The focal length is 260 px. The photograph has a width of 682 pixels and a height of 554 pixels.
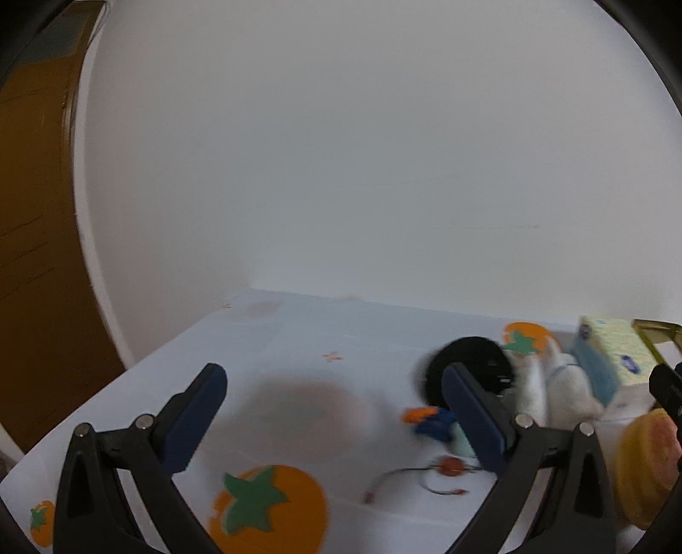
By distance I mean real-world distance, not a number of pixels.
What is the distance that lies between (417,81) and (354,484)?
42.6 cm

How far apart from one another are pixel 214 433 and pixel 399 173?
0.362 meters

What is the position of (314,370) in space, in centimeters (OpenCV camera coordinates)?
(-1.8, 8.8, 27.1)

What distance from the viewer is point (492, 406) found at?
0.068 metres

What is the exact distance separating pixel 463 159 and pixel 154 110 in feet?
2.248

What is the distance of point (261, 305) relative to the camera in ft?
1.415

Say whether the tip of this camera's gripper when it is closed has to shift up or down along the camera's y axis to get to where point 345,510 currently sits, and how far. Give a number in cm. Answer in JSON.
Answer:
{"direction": "down", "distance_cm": 11.2}

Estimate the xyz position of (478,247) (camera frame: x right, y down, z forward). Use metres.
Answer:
(0.197, -0.054, 0.311)

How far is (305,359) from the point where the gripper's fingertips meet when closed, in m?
0.168

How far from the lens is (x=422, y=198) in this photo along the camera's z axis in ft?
1.046

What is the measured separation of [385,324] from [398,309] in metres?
0.050

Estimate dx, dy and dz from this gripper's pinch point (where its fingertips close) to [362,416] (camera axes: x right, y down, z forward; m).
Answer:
(0.028, 0.077, 0.077)

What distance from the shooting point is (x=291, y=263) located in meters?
0.450

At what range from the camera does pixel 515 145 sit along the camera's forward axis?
23.0cm

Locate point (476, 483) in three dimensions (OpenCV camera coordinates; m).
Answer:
(0.105, 0.141, 0.129)

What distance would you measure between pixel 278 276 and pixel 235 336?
163mm

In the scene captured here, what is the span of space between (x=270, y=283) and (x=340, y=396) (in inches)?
12.03

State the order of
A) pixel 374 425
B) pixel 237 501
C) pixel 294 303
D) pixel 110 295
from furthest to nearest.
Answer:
1. pixel 110 295
2. pixel 294 303
3. pixel 374 425
4. pixel 237 501

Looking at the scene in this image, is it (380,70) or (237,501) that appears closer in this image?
(237,501)

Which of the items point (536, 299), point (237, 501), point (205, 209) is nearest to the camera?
point (237, 501)

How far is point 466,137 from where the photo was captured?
257 millimetres

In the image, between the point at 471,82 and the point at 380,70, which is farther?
the point at 380,70

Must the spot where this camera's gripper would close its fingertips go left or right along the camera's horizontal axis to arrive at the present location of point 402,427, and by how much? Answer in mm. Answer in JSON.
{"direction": "right", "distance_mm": 59}

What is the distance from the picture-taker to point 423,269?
14.15 inches

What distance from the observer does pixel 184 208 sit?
51.3cm

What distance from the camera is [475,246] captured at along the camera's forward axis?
1.024ft

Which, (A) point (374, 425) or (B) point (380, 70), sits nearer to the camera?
(A) point (374, 425)
